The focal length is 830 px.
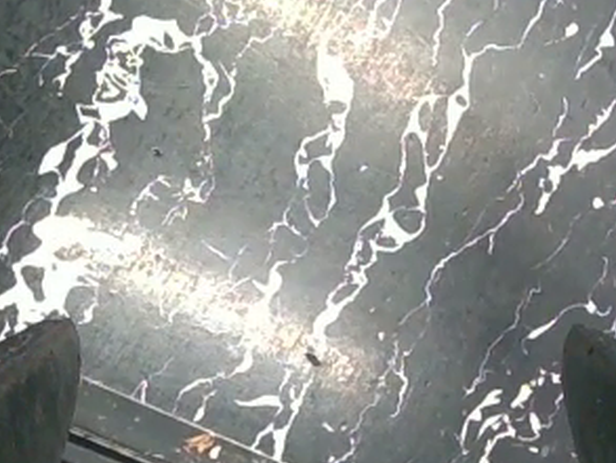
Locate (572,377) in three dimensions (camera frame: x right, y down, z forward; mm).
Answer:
(47, 26, 144)

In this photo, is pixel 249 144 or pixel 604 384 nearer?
pixel 604 384

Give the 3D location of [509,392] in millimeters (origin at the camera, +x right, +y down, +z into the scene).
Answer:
(109, 87, 441)

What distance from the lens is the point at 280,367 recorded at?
402 mm

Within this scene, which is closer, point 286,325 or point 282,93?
point 282,93

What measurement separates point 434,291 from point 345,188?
0.073m

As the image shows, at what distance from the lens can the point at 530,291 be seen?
16.84 inches

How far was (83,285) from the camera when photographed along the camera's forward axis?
367 mm

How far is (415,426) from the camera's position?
16.94 inches

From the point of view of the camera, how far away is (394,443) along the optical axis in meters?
0.430

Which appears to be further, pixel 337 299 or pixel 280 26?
pixel 337 299

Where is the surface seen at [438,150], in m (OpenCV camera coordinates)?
(0.063, -0.039, 0.395)

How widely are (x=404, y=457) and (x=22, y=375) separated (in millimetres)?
339

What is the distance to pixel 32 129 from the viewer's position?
34.5 cm

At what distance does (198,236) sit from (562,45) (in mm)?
197

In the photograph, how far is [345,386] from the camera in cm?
41.4

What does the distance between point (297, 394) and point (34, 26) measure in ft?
0.681

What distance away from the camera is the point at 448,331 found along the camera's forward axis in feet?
1.381

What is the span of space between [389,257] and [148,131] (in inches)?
5.13

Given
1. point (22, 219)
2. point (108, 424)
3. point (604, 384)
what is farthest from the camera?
point (108, 424)

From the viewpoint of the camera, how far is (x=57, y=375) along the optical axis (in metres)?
0.139

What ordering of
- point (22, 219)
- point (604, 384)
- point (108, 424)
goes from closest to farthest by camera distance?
1. point (604, 384)
2. point (22, 219)
3. point (108, 424)

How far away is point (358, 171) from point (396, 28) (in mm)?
67
